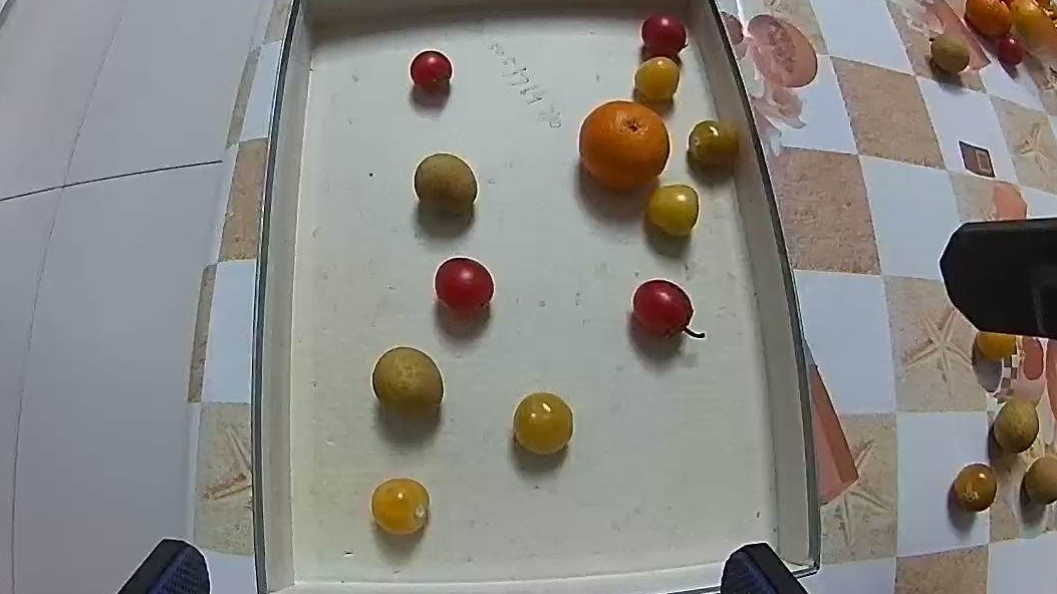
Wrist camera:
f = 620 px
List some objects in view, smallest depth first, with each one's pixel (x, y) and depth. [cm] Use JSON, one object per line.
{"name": "brown round fruit", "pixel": [403, 378], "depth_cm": 22.7}
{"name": "yellow cherry tomato", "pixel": [400, 506], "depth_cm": 22.7}
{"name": "yellow cherry tomato", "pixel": [542, 422], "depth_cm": 22.8}
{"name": "red cherry tomato", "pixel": [662, 307], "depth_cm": 23.2}
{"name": "yellow cherry tomato", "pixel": [673, 210], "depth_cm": 24.0}
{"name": "red cherry tomato", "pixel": [463, 284], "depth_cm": 24.0}
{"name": "brown round fruit", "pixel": [444, 182], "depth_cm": 24.4}
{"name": "yellow cherry tomato", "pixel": [711, 143], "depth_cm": 24.7}
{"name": "yellow cherry tomato", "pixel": [656, 79], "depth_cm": 25.5}
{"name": "red cherry tomato", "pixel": [662, 34], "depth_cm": 26.0}
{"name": "red cherry tomato", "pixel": [430, 69], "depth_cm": 26.6}

